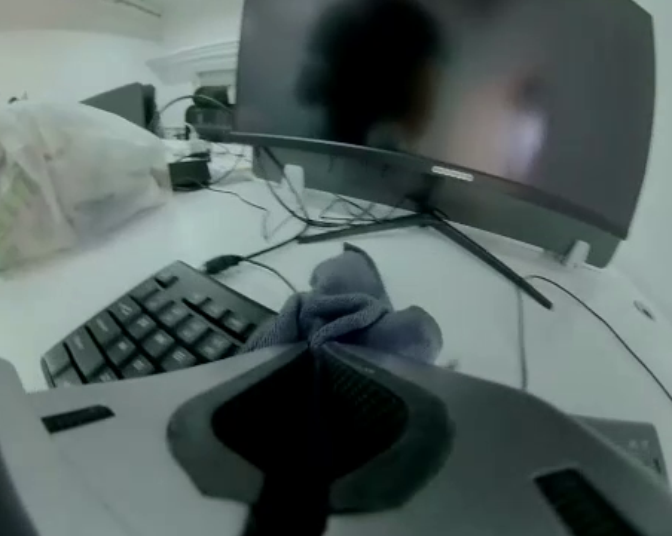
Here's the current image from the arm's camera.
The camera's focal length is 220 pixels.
Prompt: Estimate the distance that separates the surface at (177, 175) and the keyboard at (150, 325). Round it.
Response: 37 centimetres.

Prompt: I want to know how far the surface at (439, 361) is from the camera. Round it.
Response: 16 centimetres.

Prompt: depth from camera for the surface at (232, 37)
Round it.
Response: 194 centimetres.

Prompt: what is distance of the keyboard at (150, 325) to the camera
Round it.
Response: 12 centimetres.

Prompt: how far away is the surface at (507, 368) from the camera in this shot
Round it.
Response: 16 centimetres.

Prompt: What's the depth to the surface at (177, 175)? Round it.
Response: 35 centimetres.

Prompt: Which object has the greater depth, the surface at (147, 373) or the surface at (397, 137)?
Response: The surface at (397, 137).

